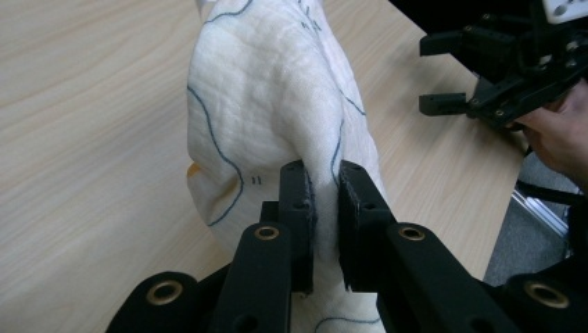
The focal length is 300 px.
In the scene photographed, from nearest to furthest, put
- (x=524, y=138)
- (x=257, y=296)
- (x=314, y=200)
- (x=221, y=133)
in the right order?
(x=257, y=296)
(x=314, y=200)
(x=221, y=133)
(x=524, y=138)

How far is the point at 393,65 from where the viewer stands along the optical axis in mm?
351

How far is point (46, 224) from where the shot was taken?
7.19 inches

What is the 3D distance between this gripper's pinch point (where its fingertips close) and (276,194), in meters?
0.023

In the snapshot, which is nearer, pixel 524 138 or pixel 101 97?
pixel 101 97

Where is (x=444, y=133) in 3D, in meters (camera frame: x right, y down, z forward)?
(0.167, -0.035, 0.329)

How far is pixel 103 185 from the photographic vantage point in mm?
201

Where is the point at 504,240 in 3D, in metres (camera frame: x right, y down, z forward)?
(0.787, 0.279, 1.108)

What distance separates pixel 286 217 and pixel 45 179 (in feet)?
0.637

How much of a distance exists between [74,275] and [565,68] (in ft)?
1.269

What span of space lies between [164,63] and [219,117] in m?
0.174

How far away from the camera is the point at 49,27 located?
23.4 cm

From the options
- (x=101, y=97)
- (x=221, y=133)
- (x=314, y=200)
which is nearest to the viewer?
(x=314, y=200)

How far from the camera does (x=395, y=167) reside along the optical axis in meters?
0.289

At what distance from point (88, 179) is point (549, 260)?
4.912 ft

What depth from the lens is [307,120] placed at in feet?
0.317

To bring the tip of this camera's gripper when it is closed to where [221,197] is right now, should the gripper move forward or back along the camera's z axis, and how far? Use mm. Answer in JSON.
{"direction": "forward", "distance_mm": 33}

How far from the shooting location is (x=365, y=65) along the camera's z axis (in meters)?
0.335

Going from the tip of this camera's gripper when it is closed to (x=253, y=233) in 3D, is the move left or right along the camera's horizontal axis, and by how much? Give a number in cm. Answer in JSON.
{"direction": "left", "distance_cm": 2.0}

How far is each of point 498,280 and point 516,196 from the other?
1.186 feet

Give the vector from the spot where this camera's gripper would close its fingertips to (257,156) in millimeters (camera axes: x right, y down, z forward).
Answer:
(-25, -11, 7)

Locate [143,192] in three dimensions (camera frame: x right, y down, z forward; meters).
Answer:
(-0.104, 0.018, 0.208)

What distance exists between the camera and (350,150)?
12.3 centimetres

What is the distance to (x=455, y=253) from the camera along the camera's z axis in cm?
27.0

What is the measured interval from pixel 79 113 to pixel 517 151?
44.7 cm

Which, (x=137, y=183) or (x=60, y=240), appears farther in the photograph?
(x=137, y=183)

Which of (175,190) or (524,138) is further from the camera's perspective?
(524,138)
